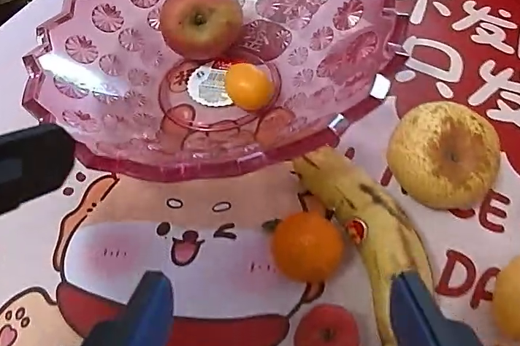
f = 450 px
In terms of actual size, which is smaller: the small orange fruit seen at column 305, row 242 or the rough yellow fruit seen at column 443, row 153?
the small orange fruit

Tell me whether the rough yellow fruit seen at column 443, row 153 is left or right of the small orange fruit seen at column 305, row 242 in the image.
right

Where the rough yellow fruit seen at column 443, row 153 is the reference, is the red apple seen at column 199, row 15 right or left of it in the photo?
left

